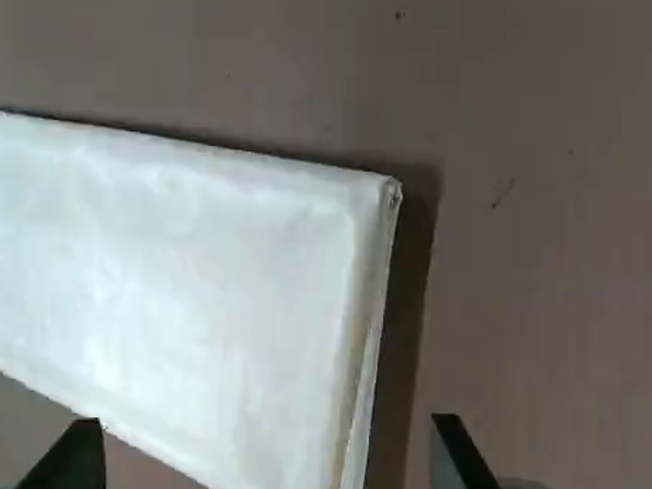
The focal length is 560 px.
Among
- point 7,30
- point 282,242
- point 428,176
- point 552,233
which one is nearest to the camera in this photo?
point 552,233

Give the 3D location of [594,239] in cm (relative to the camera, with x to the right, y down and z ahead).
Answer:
(11.1, -0.2, 23.3)

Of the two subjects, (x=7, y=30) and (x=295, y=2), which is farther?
(x=7, y=30)

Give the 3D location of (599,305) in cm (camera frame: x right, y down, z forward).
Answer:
(11.5, 2.5, 23.7)

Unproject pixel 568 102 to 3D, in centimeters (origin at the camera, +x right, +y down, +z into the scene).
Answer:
(9.9, -5.8, 22.7)

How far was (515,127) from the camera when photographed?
239mm

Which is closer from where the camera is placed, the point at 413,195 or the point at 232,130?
the point at 413,195

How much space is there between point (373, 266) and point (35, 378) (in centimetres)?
34.6

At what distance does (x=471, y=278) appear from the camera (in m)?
0.26

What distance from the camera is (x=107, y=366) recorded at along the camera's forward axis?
1.313ft

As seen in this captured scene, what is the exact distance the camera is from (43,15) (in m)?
0.38

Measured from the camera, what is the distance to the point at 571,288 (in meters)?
0.24

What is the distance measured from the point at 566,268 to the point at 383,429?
0.13 m

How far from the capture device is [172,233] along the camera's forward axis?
339mm

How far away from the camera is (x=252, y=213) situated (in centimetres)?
30.2

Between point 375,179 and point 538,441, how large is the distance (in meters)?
0.14

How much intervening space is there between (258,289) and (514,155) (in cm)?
15.3

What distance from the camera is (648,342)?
0.23 meters

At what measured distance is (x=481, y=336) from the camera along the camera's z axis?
267mm

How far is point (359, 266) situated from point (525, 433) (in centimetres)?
11.0

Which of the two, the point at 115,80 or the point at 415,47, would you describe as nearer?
the point at 415,47

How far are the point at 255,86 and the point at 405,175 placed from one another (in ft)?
0.33

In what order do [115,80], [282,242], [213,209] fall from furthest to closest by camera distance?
[115,80], [213,209], [282,242]
